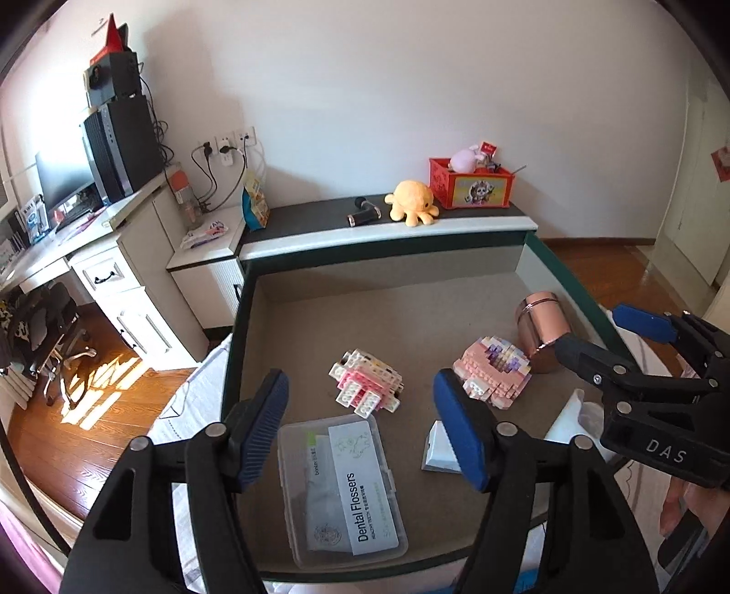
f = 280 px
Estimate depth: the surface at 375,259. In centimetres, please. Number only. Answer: 25.0
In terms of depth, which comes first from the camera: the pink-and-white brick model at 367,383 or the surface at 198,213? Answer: pink-and-white brick model at 367,383
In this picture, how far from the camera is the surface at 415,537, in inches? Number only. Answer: 4.7
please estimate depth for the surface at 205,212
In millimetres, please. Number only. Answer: 1087
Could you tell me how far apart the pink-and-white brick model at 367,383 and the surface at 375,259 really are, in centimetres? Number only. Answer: 12.0
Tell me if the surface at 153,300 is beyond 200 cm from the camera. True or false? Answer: False
